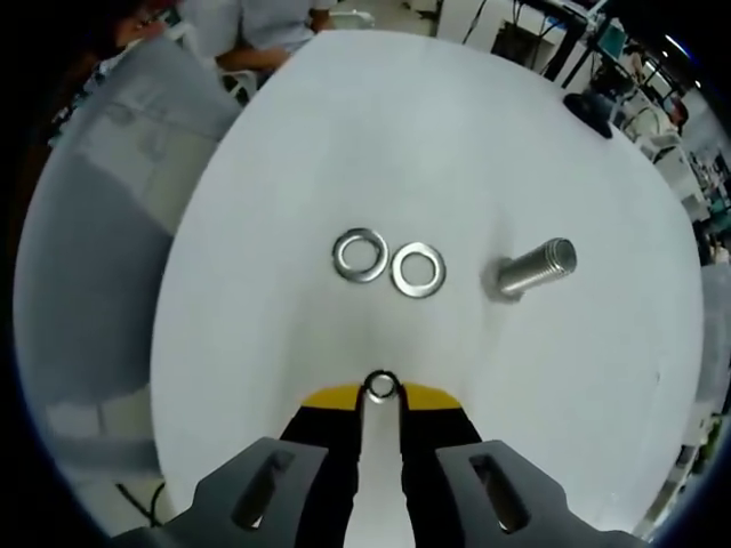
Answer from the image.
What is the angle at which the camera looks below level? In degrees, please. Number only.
76

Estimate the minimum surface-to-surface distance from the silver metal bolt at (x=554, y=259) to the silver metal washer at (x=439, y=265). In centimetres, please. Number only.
3.0

